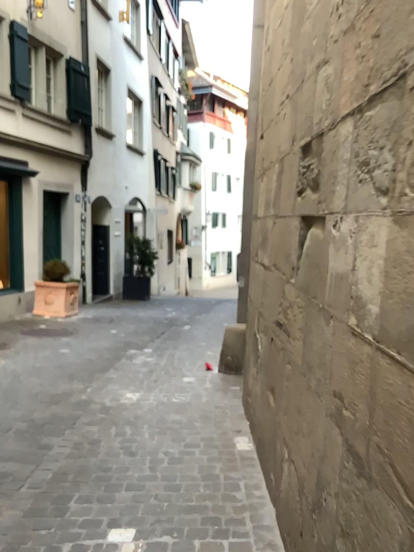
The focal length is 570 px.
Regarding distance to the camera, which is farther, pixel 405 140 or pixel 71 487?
pixel 71 487

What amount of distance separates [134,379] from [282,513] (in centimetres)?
283

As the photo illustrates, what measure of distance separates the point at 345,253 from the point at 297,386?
0.73 metres

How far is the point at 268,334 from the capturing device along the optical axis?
3.15m

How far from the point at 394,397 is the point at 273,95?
2686 mm

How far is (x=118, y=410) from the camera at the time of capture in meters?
4.05

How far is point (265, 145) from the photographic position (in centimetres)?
369

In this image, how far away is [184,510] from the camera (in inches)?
101

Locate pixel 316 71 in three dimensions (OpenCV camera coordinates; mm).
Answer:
(433, -811, 2240)

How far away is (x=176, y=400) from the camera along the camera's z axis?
433 cm

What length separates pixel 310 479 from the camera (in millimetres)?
1879

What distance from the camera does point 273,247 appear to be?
10.4ft

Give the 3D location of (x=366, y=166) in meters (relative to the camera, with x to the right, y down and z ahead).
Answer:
(0.43, -0.30, 1.53)

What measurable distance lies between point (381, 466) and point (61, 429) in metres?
2.83

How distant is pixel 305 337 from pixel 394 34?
1123 mm

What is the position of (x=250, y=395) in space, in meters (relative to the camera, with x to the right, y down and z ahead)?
(0.28, 0.77, 3.64)

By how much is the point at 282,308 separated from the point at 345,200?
113 cm

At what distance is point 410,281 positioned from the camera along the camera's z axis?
3.59 feet

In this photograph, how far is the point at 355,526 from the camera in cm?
137
